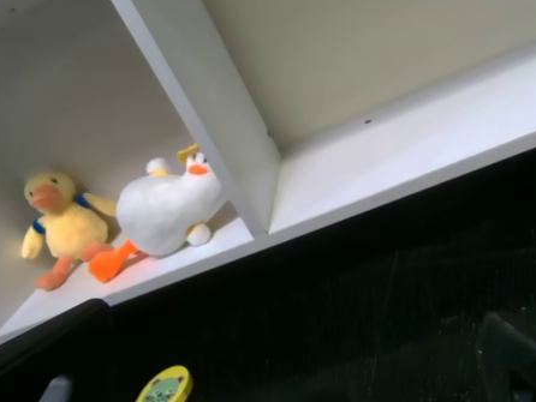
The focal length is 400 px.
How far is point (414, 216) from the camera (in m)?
0.411
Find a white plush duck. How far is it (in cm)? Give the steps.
Location: (167, 204)
Edge pixels: (136, 179), (165, 254)
Apparent size = √((165 − 136)² + (254 − 179)²) = 80 px
Actual size ≈ 7.4 cm
Depth = focal length × actual size ÷ apparent size = 400 × 7.4 ÷ 80 = 37.0 cm
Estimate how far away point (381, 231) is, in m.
0.415
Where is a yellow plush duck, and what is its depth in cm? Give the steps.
Location: (71, 227)
Edge pixels: (66, 277), (70, 177)
Apparent size = √((70 − 66)² + (277 − 177)²) = 100 px
Actual size ≈ 11.5 cm
Depth = focal length × actual size ÷ apparent size = 400 × 11.5 ÷ 100 = 46.0 cm
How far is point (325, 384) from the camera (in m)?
0.285
